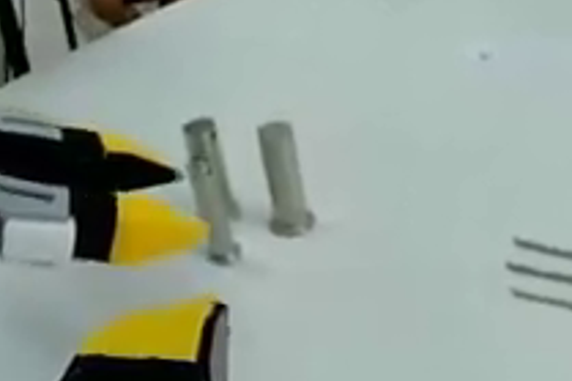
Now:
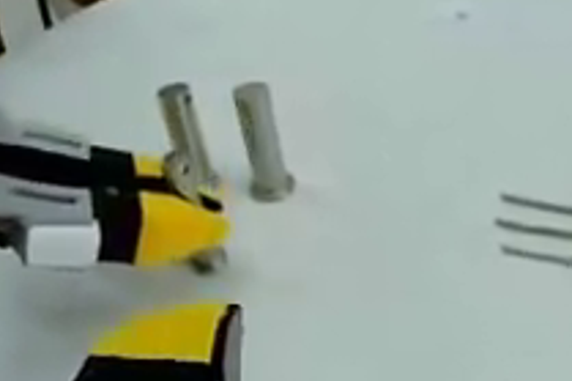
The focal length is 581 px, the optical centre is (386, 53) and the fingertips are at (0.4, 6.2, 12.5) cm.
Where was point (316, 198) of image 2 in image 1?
[334, 233]
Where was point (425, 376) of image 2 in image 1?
out of view
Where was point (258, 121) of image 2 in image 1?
[281, 161]
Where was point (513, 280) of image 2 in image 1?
[523, 322]
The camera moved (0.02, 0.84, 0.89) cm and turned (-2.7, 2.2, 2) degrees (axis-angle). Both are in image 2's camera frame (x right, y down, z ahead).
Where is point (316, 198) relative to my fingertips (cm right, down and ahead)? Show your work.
Match in image 1: (334, 233)
Lens distortion: small
Without the rotation = (334, 233) rotated by (2.7, -2.2, -2) degrees = (318, 206)
Parallax in y = 206 − 198 = 8 px, too small to triangulate
Depth by eye ≈ 30.9 cm
Right of the camera ≈ -3.8 cm
Down from the camera ≈ 8.0 cm
From the fingertips = (right, down, depth) − fingertips = (-3.8, 8.0, 30.9) − (0.4, 6.2, 12.5) = (-4.2, 1.8, 18.4) cm
Between the fingers? no
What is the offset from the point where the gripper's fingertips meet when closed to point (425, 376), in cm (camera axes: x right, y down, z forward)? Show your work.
Match in image 1: out of view, so can't triangulate
Depth by eye ≈ 19.9 cm
Right of the camera ≈ 1.5 cm
Down from the camera ≈ 12.5 cm
From the fingertips = (right, down, depth) − fingertips = (1.5, 12.5, 19.9) − (0.4, 6.2, 12.5) = (1.1, 6.3, 7.4) cm
Between the fingers? no
